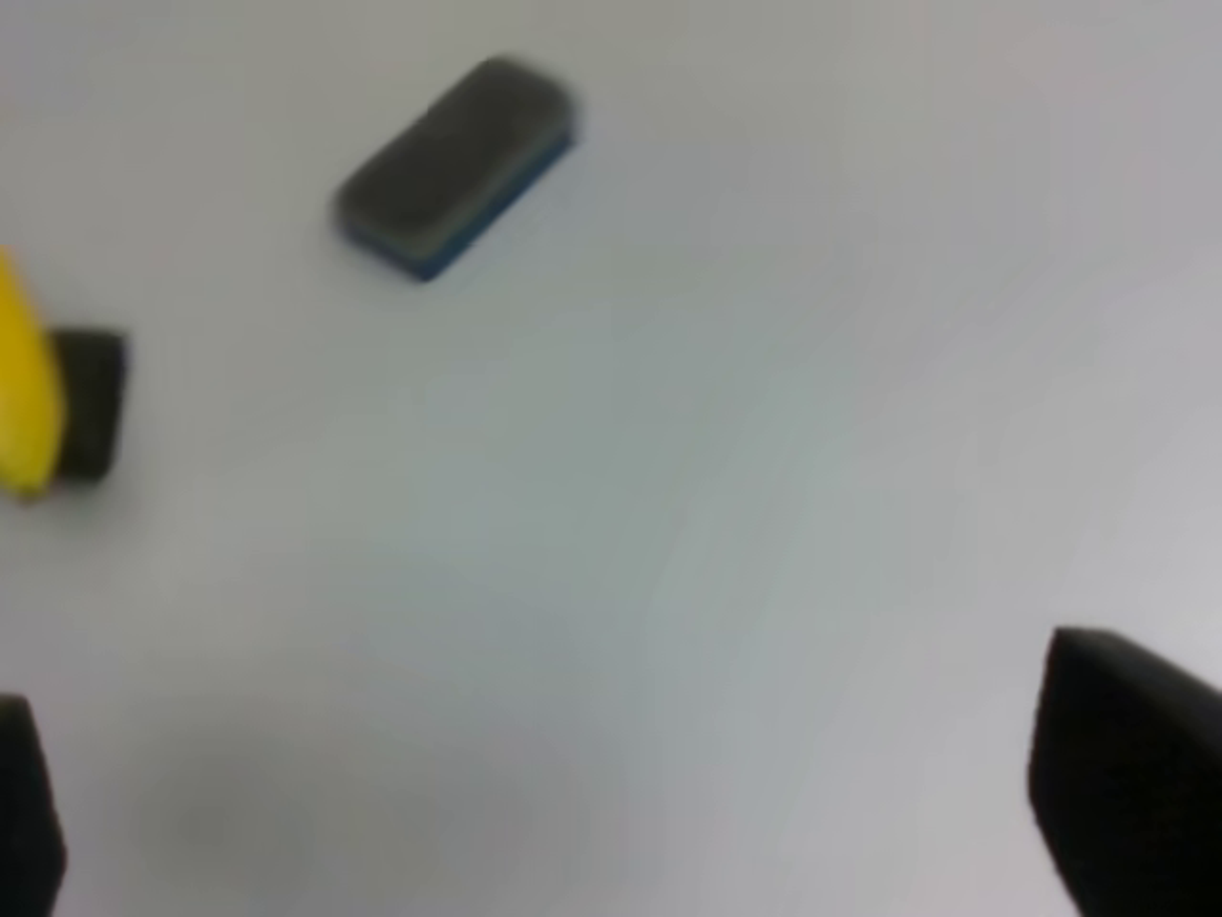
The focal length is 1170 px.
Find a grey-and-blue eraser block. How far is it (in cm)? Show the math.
Position in the image: (451, 172)
Endpoints: (419, 122), (503, 211)
Span in the image = √((503 - 419)² + (211 - 122)²) = 122 px
True span ≈ 5.5 cm
Depth = focal length · true span / span in the image = 1170 · 5.5 / 122 = 52.7 cm
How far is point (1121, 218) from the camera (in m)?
0.482
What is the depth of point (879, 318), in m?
0.461
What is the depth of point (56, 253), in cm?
49.9
